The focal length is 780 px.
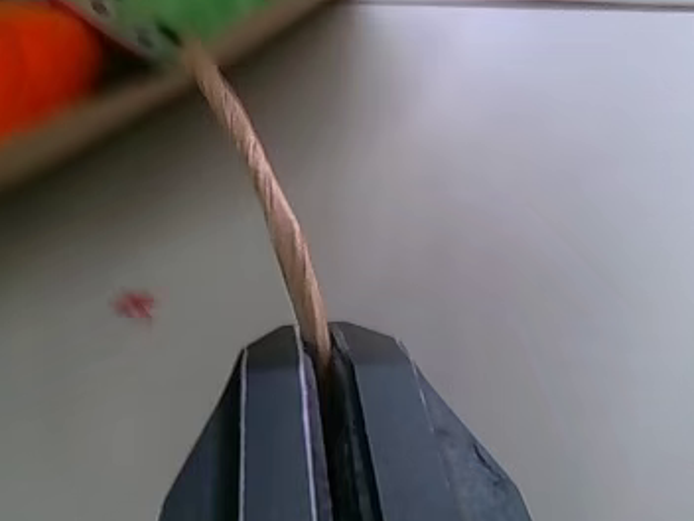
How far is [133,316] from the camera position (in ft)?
0.69

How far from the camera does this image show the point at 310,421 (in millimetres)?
74

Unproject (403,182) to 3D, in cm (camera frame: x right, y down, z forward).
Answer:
(1.4, -2.0, 21.0)

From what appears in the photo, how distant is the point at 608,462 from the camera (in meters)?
0.16

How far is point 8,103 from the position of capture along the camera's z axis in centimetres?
19.7

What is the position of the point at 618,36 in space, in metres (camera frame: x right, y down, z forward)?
(0.072, -0.060, 0.220)

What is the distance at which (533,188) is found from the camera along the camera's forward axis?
200mm

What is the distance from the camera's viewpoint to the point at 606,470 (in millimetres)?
160

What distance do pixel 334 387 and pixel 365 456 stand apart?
12 mm

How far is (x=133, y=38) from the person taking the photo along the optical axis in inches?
8.19

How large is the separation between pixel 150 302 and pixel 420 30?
0.371 ft

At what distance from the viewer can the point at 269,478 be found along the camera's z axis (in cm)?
6.7

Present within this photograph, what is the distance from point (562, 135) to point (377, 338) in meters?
0.14

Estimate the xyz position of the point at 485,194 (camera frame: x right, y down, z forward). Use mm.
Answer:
(35, -16, 202)

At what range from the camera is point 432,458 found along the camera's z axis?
2.74 inches
